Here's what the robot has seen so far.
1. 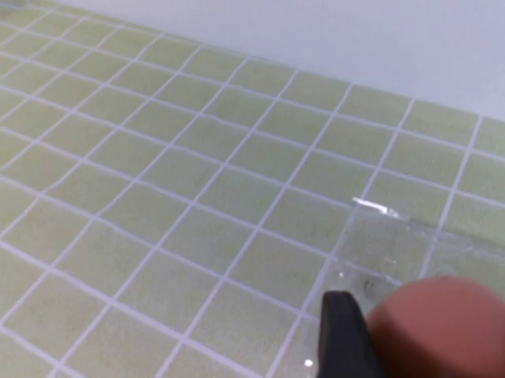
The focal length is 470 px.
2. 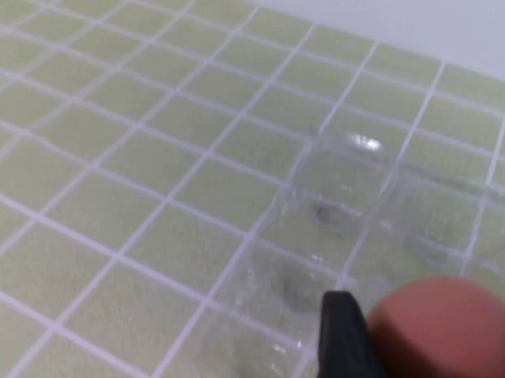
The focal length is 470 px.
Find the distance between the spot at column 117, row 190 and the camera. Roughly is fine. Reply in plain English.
From the look of it, the spot at column 117, row 190 is 250 millimeters from the camera.
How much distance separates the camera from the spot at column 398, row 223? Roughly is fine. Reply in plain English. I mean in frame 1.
The estimated depth of the spot at column 398, row 223 from the camera is 289 millimeters.
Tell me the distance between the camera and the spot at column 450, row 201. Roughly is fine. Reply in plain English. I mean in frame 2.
Along the camera's viewing axis, the spot at column 450, row 201 is 256 millimeters out.
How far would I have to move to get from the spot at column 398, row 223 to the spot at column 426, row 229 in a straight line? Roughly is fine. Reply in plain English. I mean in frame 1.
The actual distance between the spot at column 398, row 223 and the spot at column 426, row 229 is close to 16 millimeters.
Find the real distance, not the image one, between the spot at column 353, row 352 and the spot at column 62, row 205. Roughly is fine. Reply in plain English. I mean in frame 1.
A string stretched from the spot at column 353, row 352 to the spot at column 62, row 205 would measure 268 millimeters.
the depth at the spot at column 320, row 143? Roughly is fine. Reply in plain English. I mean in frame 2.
The camera is separated from the spot at column 320, row 143 by 279 millimeters.
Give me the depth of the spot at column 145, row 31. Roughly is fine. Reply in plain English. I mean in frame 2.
The camera is separated from the spot at column 145, row 31 by 341 millimeters.
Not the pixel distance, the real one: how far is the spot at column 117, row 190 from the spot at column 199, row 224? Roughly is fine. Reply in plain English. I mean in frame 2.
Measured in 3D, the distance from the spot at column 117, row 190 to the spot at column 199, row 224 is 49 millimeters.
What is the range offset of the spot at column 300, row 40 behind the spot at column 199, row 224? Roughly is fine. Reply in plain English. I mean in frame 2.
The depth of the spot at column 300, row 40 exceeds that of the spot at column 199, row 224 by 105 millimeters.
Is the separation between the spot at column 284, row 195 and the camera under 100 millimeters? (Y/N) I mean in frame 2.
N
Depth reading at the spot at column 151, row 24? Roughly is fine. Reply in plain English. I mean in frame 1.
In camera coordinates, the spot at column 151, row 24 has a depth of 443 millimeters.
